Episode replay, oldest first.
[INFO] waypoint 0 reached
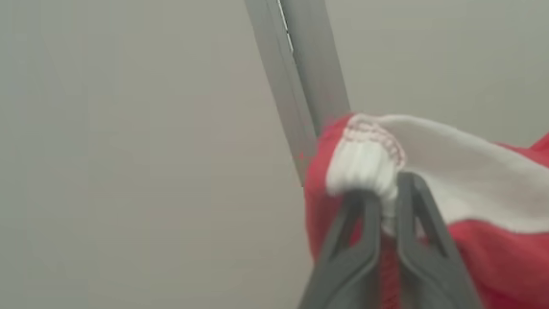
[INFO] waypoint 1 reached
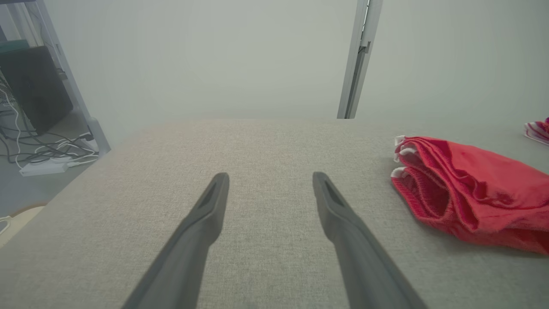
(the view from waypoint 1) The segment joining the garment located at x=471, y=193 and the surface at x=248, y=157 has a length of 252 mm.
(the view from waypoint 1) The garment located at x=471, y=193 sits 174 mm from the camera.
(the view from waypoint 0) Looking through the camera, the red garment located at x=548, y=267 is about 123 mm away.
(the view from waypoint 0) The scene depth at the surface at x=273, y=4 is 423 mm.
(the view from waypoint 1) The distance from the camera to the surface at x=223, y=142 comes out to 352 mm.
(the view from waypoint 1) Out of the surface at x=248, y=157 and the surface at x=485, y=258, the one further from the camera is the surface at x=248, y=157.
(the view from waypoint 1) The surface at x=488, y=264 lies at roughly 182 mm from the camera.
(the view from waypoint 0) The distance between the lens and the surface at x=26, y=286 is 355 mm.
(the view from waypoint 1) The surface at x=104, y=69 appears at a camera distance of 667 mm.
